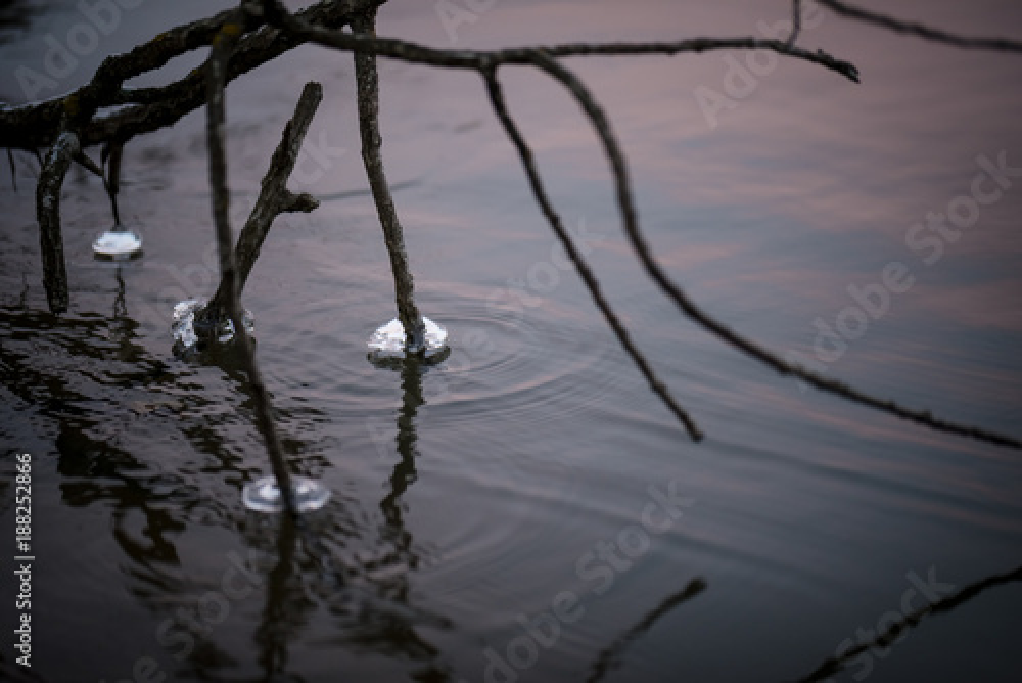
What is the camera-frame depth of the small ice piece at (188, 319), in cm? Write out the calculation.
Opposite edges: (171, 332), (251, 314)
Real size across the line of sight: about 25.7 cm
Size in pixels = sqrt((251 - 171)^2 + (332 - 314)^2) = 82 px
Focal length: about 970 px
Depth = focal length * real size / size in pixels = 970 * 25.7 / 82 = 304.0 cm
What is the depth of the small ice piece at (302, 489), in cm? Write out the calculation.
Opposite edges: (241, 494), (331, 494)
Real size across the line of sight: about 20.5 cm
Size in pixels = 331 - 241 = 90 px
Depth = focal length * real size / size in pixels = 970 * 20.5 / 90 = 220.9 cm
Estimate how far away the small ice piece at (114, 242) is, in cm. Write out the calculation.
Opposite edges: (91, 247), (143, 243)
Real size across the line of sight: about 19.9 cm
Size in pixels = sqrt((143 - 91)^2 + (247 - 243)^2) = 52 px
Depth = focal length * real size / size in pixels = 970 * 19.9 / 52 = 371.2 cm
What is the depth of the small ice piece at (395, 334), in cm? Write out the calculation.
Opposite edges: (369, 339), (448, 335)
Real size across the line of sight: about 24.2 cm
Size in pixels = sqrt((448 - 369)^2 + (339 - 335)^2) = 79 px
Depth = focal length * real size / size in pixels = 970 * 24.2 / 79 = 297.1 cm
